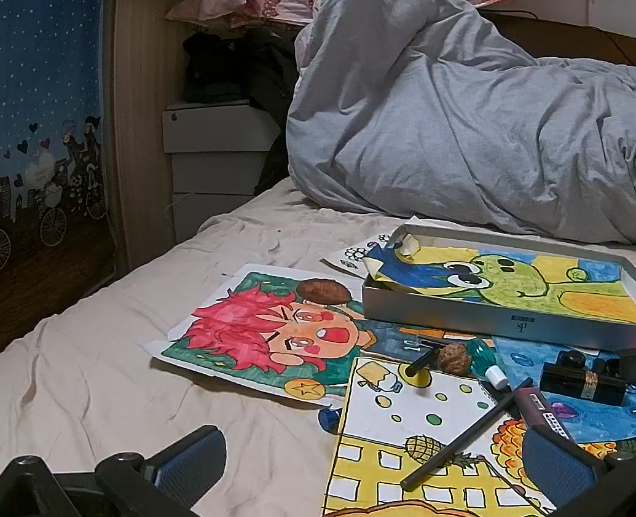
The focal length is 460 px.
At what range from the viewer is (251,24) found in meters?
1.25

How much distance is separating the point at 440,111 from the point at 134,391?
2.505 ft

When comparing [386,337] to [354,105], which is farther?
[354,105]

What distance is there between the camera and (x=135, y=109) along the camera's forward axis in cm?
119.8

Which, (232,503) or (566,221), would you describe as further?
(566,221)

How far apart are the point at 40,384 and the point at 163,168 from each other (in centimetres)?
109.2

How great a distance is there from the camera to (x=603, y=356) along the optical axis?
39.8 centimetres

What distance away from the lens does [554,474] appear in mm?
102

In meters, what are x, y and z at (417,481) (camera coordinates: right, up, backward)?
(0.061, -0.139, -0.260)

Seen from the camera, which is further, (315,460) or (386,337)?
(386,337)

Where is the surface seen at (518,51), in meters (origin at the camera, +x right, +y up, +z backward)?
(0.492, 0.549, -1.018)

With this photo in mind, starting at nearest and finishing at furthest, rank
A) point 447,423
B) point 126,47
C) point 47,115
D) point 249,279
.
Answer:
point 447,423 < point 249,279 < point 47,115 < point 126,47

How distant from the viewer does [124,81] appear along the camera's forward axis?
1.14 meters

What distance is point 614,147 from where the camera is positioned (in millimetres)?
674

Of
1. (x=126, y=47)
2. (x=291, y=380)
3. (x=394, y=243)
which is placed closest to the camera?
(x=291, y=380)

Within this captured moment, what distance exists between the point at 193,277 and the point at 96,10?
88.0 centimetres

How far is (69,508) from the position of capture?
6.5 cm

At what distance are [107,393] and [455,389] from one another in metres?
0.29

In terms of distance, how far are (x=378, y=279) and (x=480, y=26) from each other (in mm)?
891

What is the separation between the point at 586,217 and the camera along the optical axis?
719mm

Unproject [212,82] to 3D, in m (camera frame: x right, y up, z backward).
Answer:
(-0.307, 0.504, -1.220)

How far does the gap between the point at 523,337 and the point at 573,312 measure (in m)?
0.11

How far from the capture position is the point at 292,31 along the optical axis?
125.1cm
